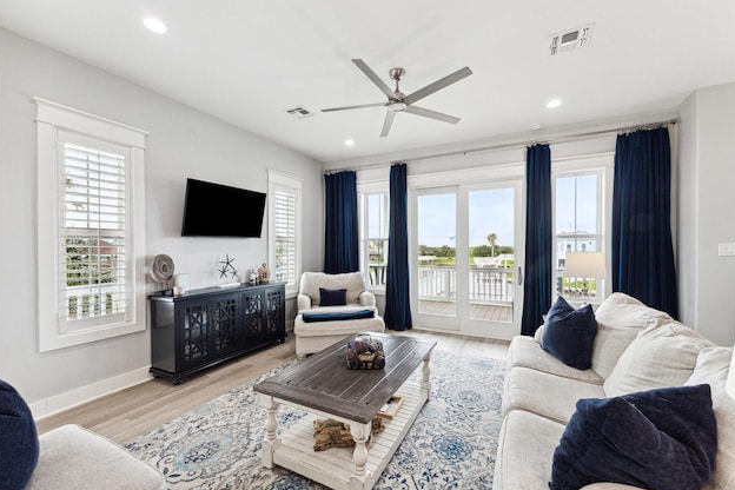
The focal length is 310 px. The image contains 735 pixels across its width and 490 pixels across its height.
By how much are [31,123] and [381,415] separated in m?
3.32

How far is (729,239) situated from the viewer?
285 cm

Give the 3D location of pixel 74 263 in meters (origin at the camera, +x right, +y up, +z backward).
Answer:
(-2.37, -0.15, -2.54)

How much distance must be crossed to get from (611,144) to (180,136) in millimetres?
4883

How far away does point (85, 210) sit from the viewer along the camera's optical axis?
2593 mm

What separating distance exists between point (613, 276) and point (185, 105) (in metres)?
5.18

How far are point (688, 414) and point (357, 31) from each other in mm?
2601

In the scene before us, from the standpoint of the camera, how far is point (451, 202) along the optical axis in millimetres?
4652

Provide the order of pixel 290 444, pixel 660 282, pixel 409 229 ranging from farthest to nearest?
1. pixel 409 229
2. pixel 660 282
3. pixel 290 444

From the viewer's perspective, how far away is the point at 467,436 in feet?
6.98

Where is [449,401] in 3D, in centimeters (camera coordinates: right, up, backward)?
(68, -130, -260)

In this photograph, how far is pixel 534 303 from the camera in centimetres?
394

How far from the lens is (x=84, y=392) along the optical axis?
8.56ft

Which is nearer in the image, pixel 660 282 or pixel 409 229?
pixel 660 282

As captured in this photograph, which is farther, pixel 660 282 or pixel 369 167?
pixel 369 167

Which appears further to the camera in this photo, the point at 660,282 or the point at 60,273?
the point at 660,282

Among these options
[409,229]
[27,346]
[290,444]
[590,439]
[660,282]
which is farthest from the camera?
[409,229]

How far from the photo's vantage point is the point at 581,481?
39.6 inches

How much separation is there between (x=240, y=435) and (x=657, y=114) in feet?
16.7

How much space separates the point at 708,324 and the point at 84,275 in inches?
220

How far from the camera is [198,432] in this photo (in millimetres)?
2161

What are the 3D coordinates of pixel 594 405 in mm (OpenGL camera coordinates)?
(752, -532, -1030)

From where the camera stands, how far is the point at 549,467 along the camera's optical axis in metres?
1.20
